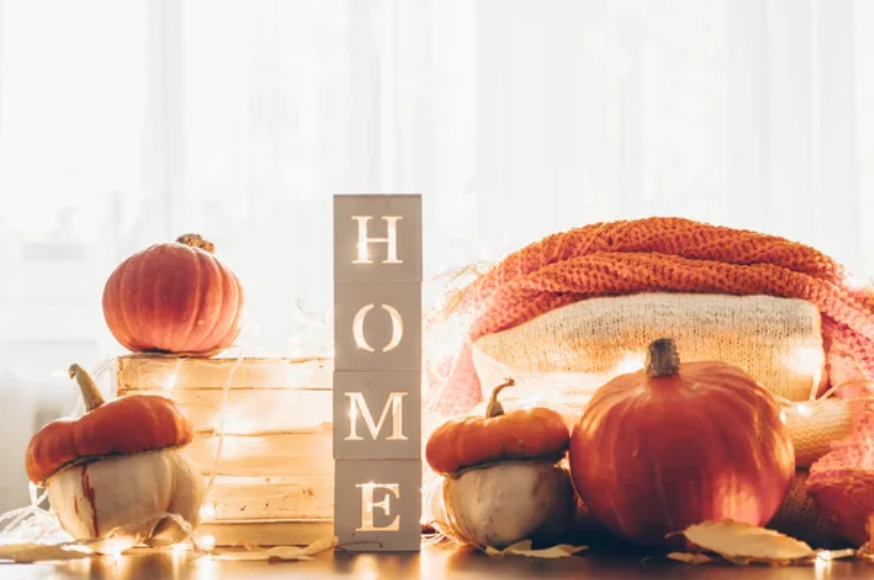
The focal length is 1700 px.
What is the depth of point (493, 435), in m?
1.260
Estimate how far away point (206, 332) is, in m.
1.427
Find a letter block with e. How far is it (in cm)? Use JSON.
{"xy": [378, 504], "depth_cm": 125.7}
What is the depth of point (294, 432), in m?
1.379
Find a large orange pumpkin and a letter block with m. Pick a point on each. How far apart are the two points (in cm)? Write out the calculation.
Large orange pumpkin: at (679, 449), depth ≈ 120.4 cm
Letter block with m: at (378, 414), depth ≈ 125.5 cm
Gap in the image plane ≈ 21.7 cm
Depth gap = 125.5 − 120.4 = 5.1 cm
Straight-line distance = √(gap in the image plane² + depth gap²) = √(21.7² + 5.1²) = 22.3 cm
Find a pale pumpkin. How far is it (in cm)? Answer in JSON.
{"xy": [118, 469], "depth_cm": 123.8}
